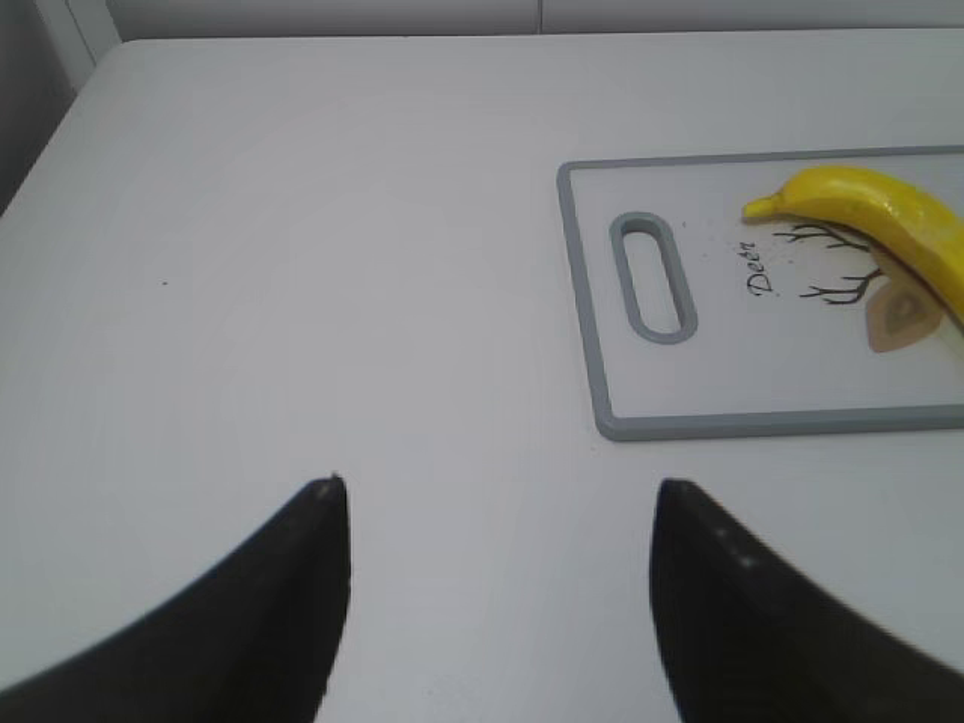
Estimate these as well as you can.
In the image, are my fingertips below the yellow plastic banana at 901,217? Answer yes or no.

Yes.

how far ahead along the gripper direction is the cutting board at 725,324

About 30.2 cm.

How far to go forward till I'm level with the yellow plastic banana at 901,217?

About 33.7 cm.

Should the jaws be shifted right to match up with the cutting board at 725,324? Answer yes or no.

Yes.

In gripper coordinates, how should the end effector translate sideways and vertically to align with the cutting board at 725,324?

Right: 13.4 cm; down: 6.9 cm.

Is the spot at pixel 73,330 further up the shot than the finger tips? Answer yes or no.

Yes.

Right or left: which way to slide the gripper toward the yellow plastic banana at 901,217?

Right.

